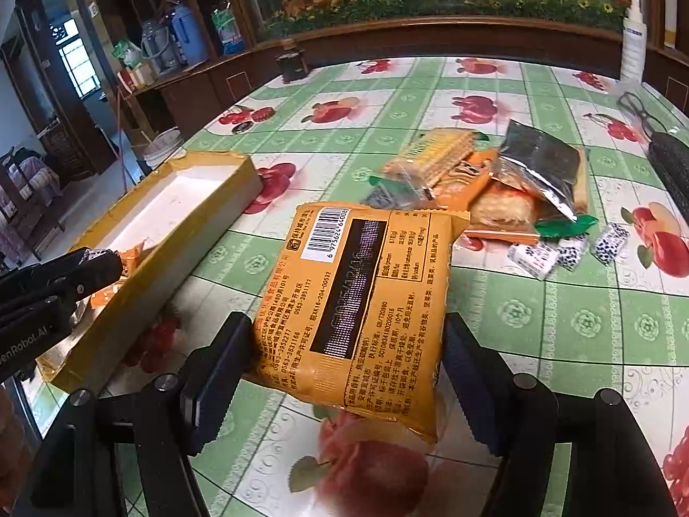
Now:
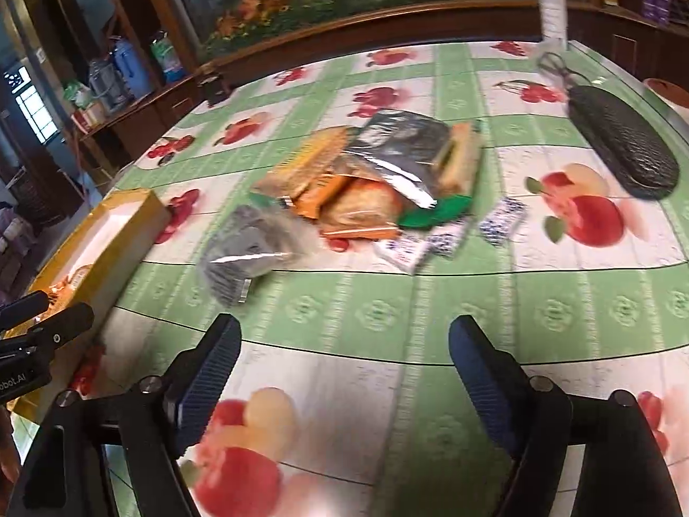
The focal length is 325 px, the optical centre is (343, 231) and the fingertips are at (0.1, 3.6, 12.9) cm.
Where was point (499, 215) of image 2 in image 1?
[610, 238]
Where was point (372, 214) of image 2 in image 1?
[518, 220]
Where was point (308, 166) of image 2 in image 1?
[441, 161]
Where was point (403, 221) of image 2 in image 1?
[539, 230]
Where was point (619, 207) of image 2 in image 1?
[688, 246]
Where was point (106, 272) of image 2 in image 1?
[189, 236]
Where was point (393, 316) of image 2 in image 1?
[528, 315]
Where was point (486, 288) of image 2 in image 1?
[600, 299]
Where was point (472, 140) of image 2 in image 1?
[585, 166]
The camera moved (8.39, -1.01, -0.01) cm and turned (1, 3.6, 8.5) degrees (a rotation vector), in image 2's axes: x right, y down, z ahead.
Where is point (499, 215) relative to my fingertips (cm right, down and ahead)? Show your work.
In image 1: (610, 238)
Lens distortion: too large to triangulate
Depth by eye ≈ 19.2 cm
Right of the camera ≈ 10.1 cm
Down from the camera ≈ -1.0 cm
Offset = (right, down, depth) - fingertips = (10.1, -1.0, 19.2) - (0.1, 3.6, 12.9) = (10.0, -4.6, 6.3) cm
Would closing now pinch that exact spot? no
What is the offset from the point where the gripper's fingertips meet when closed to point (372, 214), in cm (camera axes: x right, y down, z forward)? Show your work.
In image 1: (518, 220)
Lens distortion: too large to triangulate
Depth by eye ≈ 20.3 cm
Right of the camera = (x - centre x) × depth / focal length = (372 - 343) × 20.3 / 325 = 1.8 cm
Down from the camera = (y - centre y) × depth / focal length = (214 - 231) × 20.3 / 325 = -1.1 cm
Offset = (right, down, depth) - fingertips = (1.8, -1.1, 20.3) - (0.1, 3.6, 12.9) = (1.7, -4.7, 7.4) cm
Would closing now pinch that exact spot? no
